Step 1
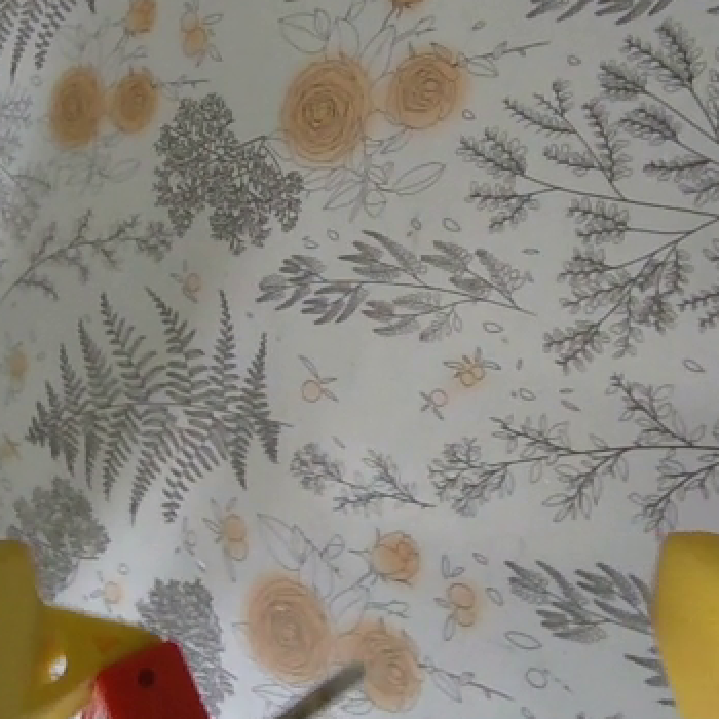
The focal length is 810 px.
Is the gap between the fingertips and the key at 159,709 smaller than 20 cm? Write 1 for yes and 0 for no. 1
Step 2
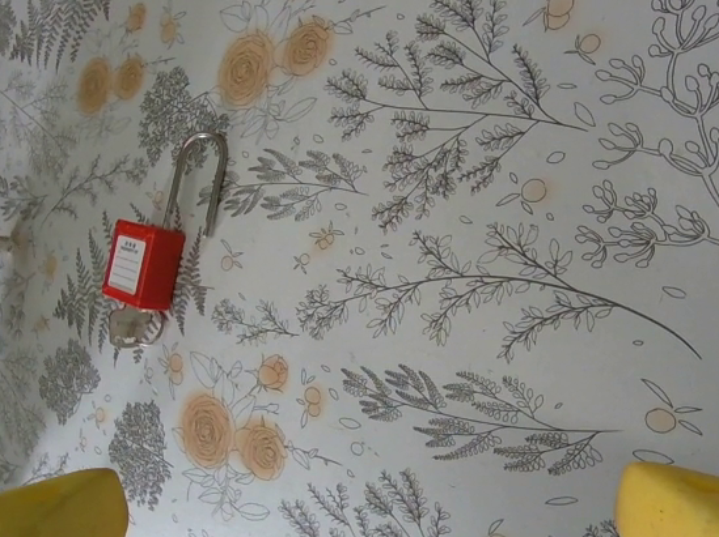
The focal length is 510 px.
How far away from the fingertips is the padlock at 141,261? The Euclidean distance from the gripper fingertips to the padlock at 141,261 is 22.7 cm.
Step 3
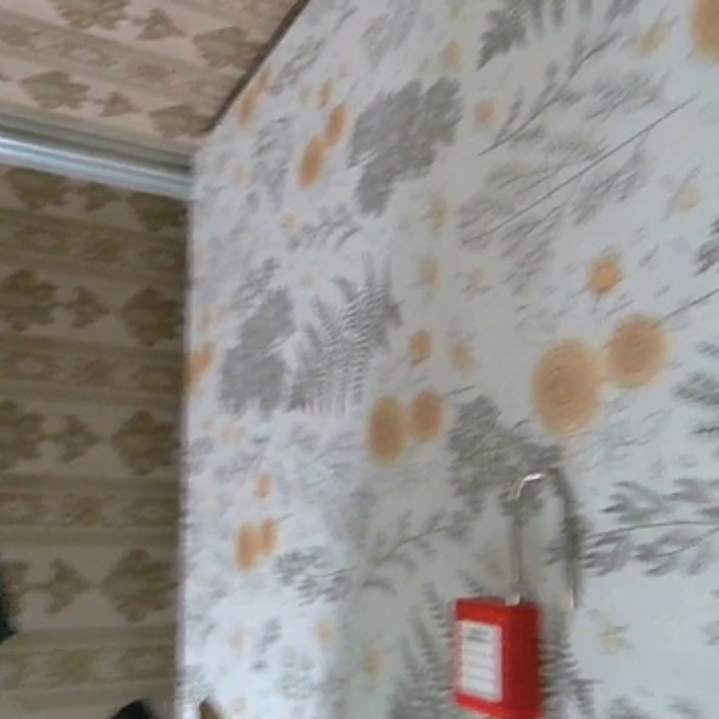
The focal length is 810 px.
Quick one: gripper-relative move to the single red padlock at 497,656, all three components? For the tool tip to get to the single red padlock at 497,656, move it 6.9 cm to the right, 22.0 cm down and 16.9 cm forward.
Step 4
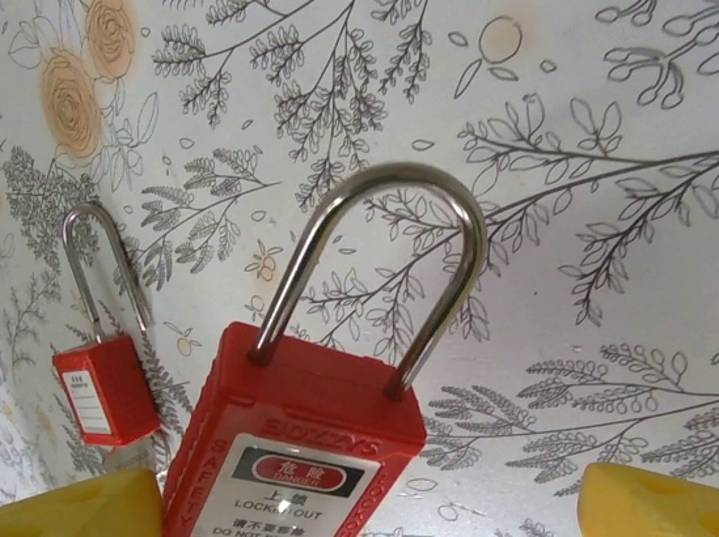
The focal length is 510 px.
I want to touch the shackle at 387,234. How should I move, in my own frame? The displacement from the fingertips to the shackle at 387,234 in the end-effector frame is 0.5 cm to the right, 2.9 cm up and 6.0 cm forward.
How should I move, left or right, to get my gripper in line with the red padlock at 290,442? Aligning the TCP with the red padlock at 290,442 requires a shift to the left.
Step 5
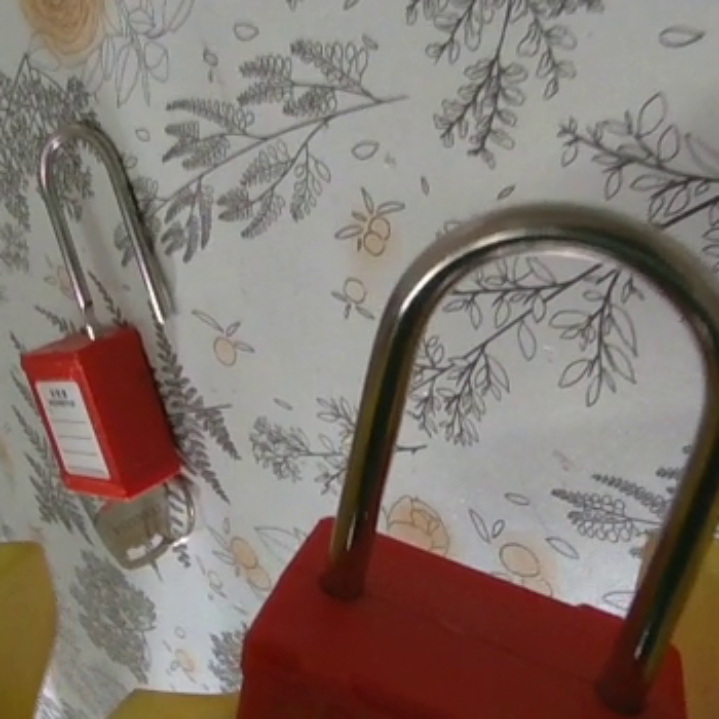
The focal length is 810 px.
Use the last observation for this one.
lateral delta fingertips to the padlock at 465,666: With respect to the gripper tips, the lateral displacement of the padlock at 465,666 is 1.1 cm to the right.
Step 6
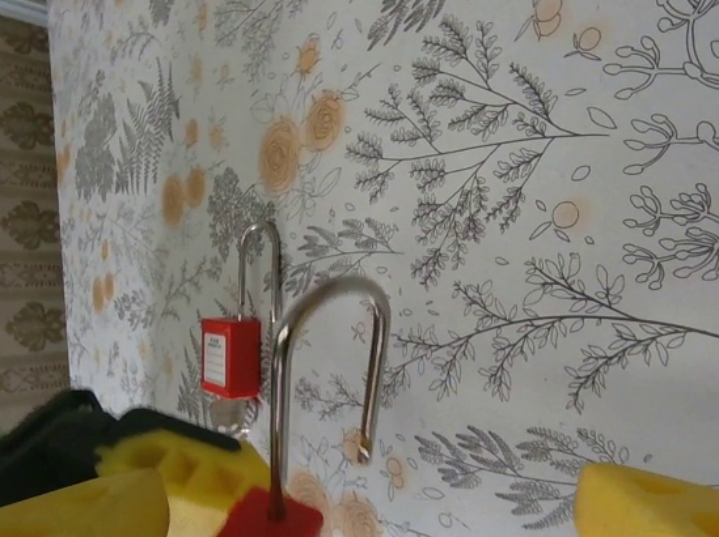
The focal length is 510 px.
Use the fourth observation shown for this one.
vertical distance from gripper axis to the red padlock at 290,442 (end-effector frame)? According to the wrist camera, the red padlock at 290,442 sits relative to the claw's center line at 1.6 cm up.
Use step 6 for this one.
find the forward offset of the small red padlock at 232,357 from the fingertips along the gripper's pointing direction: For the fingertips to be even with the small red padlock at 232,357, the arm must advance 18.3 cm.
